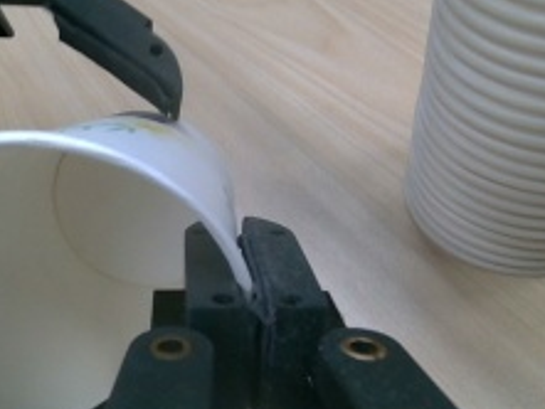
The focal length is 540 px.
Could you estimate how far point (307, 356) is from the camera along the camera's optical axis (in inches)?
3.02

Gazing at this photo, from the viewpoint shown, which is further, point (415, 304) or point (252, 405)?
point (415, 304)

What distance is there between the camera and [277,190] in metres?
0.225

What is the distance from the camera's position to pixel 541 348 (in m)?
0.176

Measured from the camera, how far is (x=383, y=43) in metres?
0.277

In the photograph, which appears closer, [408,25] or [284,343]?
[284,343]

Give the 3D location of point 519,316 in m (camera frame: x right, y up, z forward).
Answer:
(0.077, -0.036, 0.183)

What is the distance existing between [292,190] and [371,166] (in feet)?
0.110

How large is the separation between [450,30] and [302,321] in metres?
0.103

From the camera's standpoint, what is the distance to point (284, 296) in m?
0.079

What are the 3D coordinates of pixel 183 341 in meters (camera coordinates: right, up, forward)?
(-0.012, -0.018, 0.068)

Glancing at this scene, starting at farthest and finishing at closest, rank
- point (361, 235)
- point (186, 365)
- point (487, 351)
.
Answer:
point (361, 235), point (487, 351), point (186, 365)

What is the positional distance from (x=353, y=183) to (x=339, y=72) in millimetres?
70

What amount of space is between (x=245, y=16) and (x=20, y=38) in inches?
5.68

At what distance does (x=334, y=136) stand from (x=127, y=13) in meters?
0.130

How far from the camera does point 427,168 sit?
186mm

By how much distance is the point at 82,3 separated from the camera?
0.125 metres

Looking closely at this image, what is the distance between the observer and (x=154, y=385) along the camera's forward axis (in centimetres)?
6.0

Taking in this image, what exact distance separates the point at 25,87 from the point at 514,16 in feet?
0.832

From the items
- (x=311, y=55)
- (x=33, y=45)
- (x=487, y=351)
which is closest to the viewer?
(x=487, y=351)

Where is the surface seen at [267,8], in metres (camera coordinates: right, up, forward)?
(-0.004, 0.110, 0.309)

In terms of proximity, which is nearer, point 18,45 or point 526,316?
point 526,316

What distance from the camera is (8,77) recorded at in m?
0.300
